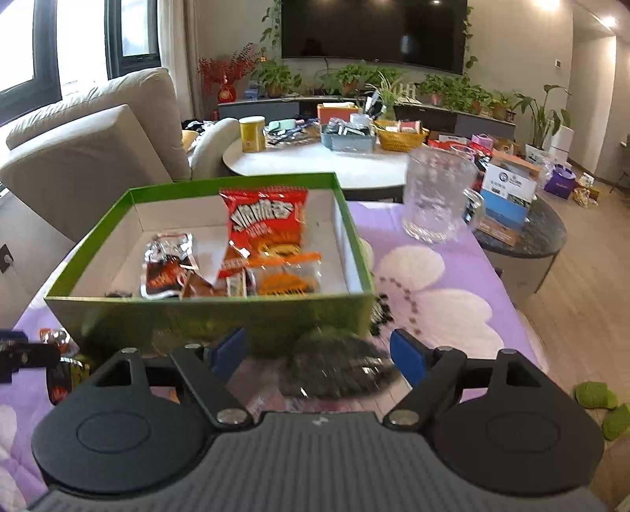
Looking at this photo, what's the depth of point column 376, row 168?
Estimated at 31.2 inches.
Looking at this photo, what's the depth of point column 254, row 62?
Estimated at 75.3 inches.
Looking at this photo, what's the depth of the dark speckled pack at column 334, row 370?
Estimated at 6.4 inches.
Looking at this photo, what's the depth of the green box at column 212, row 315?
Estimated at 7.0 inches.
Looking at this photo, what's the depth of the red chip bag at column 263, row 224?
Estimated at 10.8 inches.
